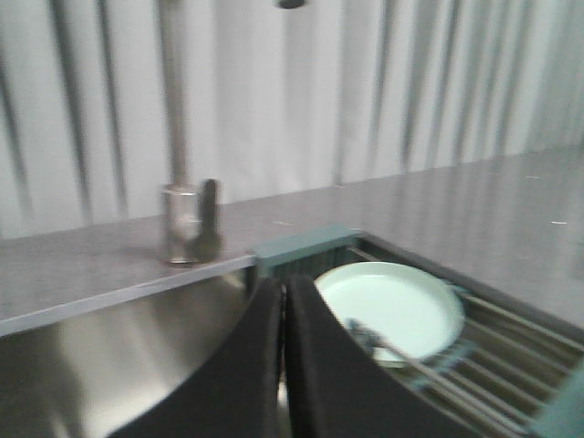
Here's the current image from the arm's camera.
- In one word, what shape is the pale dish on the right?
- Round
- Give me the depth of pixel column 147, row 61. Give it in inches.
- 23.2in
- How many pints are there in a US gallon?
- There are 8 pints in a US gallon.
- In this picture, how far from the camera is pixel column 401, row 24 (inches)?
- 34.8in
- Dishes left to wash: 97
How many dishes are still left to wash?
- 97 dishes
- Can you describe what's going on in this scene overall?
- The view looks over a metal sink set into a grey countertop, with a tap behind it and a pale ridged surface in the background. A pale plate sits to the right among dark rails and teal parts. Part of a dark gripper reaches in from the bottom, and much of the picture is blurry.
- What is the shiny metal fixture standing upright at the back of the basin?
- A faucet
